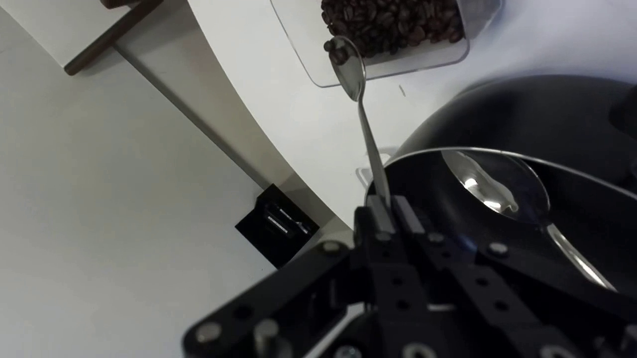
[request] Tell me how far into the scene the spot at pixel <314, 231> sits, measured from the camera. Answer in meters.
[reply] 1.219 m
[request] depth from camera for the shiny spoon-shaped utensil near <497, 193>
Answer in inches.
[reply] 13.0 in
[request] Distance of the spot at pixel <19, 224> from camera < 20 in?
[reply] no
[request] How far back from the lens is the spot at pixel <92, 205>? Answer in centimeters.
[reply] 116.8 cm
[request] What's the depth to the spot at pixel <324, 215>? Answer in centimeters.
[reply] 135.1 cm
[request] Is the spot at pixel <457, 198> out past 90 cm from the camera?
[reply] no
